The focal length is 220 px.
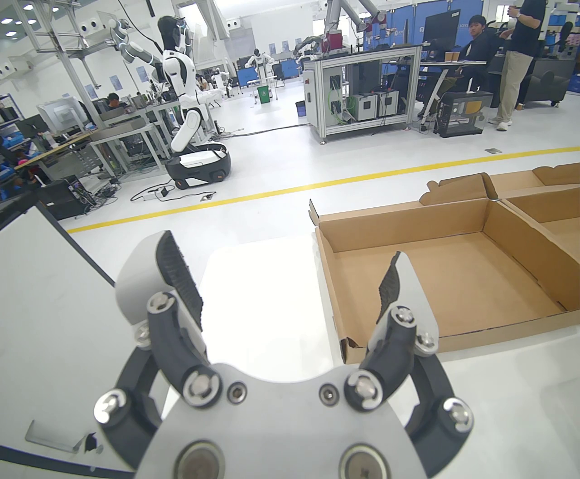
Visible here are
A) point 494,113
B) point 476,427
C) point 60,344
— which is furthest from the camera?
point 494,113

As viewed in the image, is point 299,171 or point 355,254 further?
point 299,171

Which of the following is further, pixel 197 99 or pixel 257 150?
pixel 257 150

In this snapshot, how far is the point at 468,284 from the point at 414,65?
3.280 metres

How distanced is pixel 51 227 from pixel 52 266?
3.69 inches

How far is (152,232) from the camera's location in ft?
6.593

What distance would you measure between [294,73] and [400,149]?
22.236 ft

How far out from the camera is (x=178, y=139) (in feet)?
7.707

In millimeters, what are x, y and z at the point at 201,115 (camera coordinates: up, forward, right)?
(1362, 2281, -872)

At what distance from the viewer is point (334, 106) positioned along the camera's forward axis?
2767 millimetres

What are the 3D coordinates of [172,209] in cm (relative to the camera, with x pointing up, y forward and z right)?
(34.9, 227.5, -117.3)

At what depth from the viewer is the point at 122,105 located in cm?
349.6

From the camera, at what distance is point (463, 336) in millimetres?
217

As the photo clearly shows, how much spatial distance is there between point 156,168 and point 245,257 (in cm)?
358.5

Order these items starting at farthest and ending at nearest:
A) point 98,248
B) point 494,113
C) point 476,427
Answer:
point 494,113 → point 98,248 → point 476,427

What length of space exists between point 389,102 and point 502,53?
1.410m

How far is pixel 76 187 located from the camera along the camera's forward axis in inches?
98.76

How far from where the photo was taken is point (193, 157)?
2404 millimetres

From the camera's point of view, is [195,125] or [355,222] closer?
[355,222]

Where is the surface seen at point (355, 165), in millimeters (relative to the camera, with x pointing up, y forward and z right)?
(815, 2285, 774)

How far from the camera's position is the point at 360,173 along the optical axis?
84.86 inches

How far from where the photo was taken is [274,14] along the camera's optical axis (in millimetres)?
5091

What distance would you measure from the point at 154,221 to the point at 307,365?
232.4 centimetres
